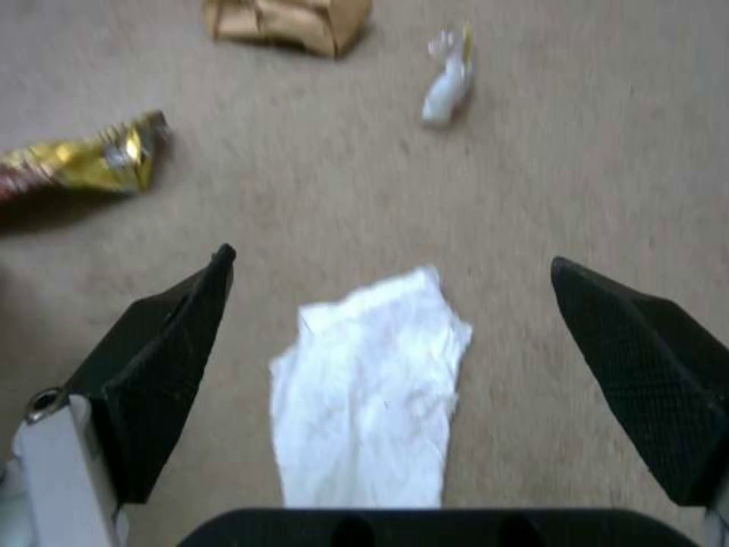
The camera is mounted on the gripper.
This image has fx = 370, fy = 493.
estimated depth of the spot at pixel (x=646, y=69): 0.404 m
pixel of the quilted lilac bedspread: Not in frame
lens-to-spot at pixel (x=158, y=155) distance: 0.341 m
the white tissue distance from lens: 0.218 m
